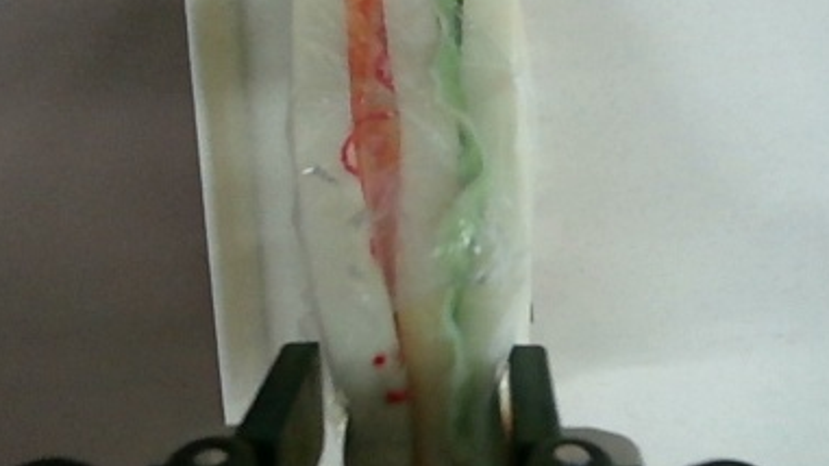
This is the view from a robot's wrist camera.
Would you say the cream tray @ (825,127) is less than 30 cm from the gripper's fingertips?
Yes.

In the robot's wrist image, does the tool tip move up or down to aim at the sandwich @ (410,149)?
Up.

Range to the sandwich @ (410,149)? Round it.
15 cm.

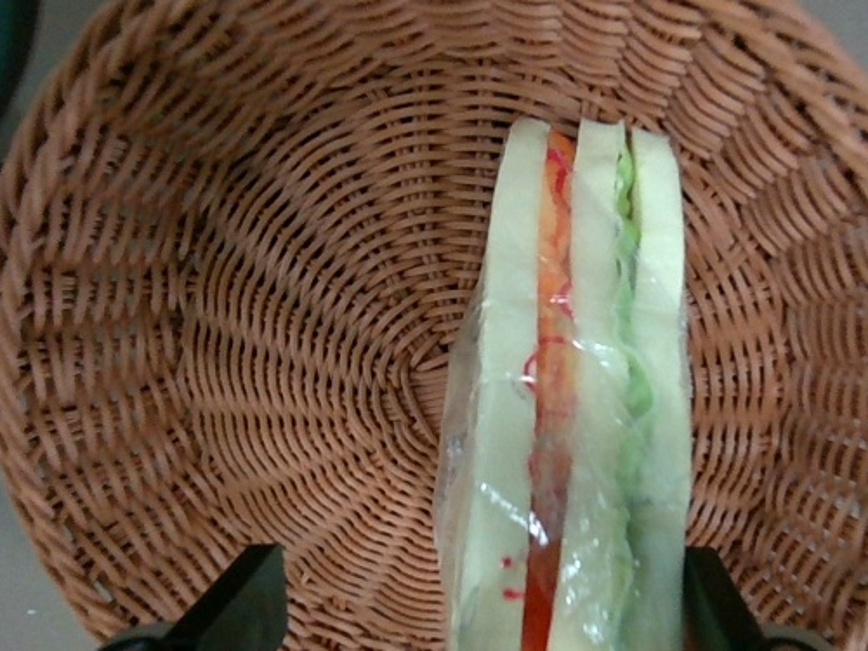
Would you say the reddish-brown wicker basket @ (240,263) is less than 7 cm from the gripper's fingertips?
No.

